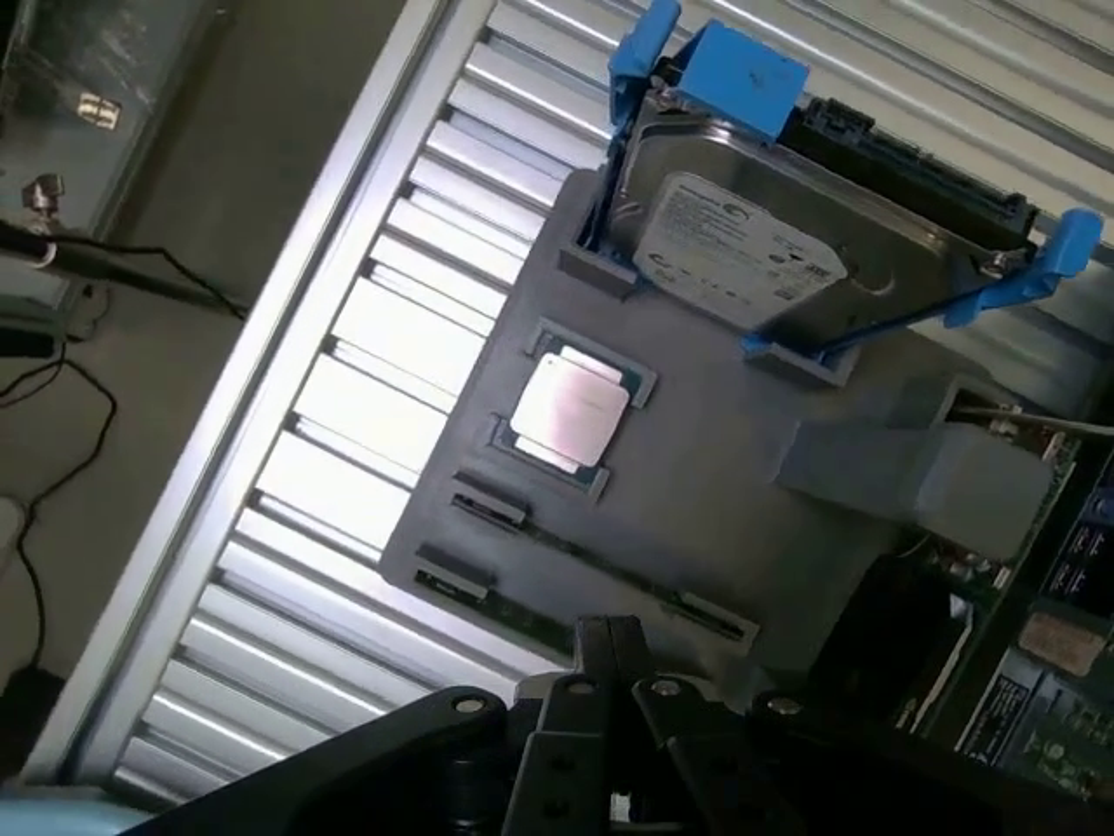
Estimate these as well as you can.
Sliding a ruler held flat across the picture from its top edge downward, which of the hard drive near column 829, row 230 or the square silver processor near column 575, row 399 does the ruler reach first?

the hard drive

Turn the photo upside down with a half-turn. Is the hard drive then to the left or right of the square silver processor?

left

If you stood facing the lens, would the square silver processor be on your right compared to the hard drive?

yes

